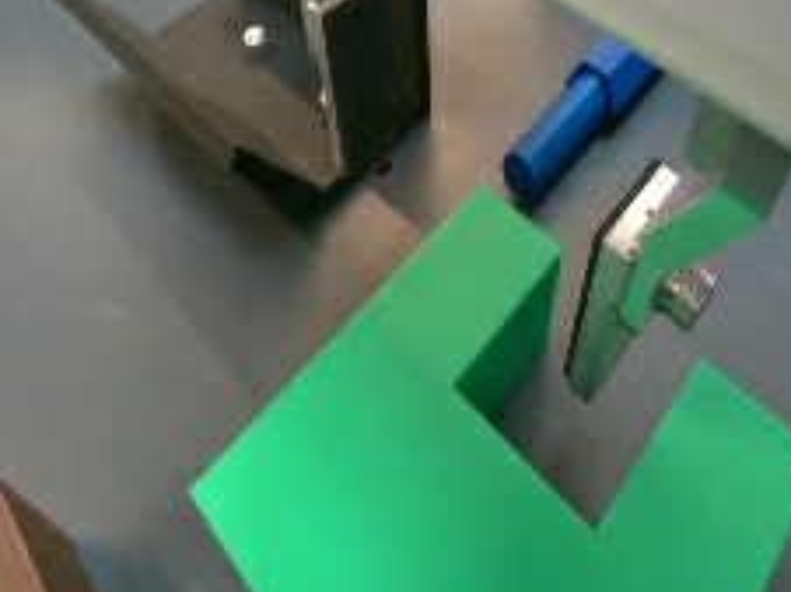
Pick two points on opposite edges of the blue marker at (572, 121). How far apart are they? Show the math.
Actual size: about 1.7 cm
Endpoints: (554, 106), (591, 138)
Apparent size = sqrt((591 - 554)^2 + (138 - 106)^2) = 49 px
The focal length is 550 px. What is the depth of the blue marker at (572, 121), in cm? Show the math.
Distance from the camera = focal length * actual size / apparent size = 550 * 1.7 / 49 = 19.1 cm
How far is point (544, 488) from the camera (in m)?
0.118
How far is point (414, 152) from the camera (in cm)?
21.3
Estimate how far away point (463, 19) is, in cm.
25.4
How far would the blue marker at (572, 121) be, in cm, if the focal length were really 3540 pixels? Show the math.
Distance from the camera = focal length * actual size / apparent size = 3540 * 1.7 / 49 = 122.8 cm
